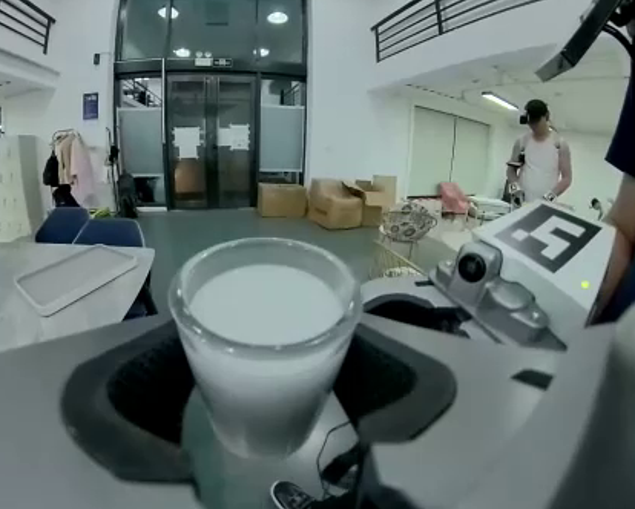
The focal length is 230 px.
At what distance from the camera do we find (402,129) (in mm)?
4462

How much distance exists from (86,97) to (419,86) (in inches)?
253.99

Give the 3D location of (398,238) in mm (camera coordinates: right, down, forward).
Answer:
(689, -122, 2009)

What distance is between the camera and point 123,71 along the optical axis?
7.076ft

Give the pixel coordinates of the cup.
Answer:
(267, 336)

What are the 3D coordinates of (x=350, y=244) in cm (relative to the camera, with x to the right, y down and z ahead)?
(44.2, -12.8, 317.2)

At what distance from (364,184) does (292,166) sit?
4.655ft

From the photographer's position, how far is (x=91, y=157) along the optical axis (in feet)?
7.661

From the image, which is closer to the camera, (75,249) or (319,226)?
(75,249)

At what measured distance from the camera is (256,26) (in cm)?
277.8

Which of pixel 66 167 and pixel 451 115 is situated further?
pixel 451 115

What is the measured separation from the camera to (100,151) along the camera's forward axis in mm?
2375

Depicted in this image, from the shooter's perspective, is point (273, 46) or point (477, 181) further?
point (477, 181)

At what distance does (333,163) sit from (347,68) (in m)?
1.847

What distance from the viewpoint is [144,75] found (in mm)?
2386

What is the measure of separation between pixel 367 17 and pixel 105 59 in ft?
16.151

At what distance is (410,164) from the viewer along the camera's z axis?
16.396 feet

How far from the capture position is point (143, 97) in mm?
2572
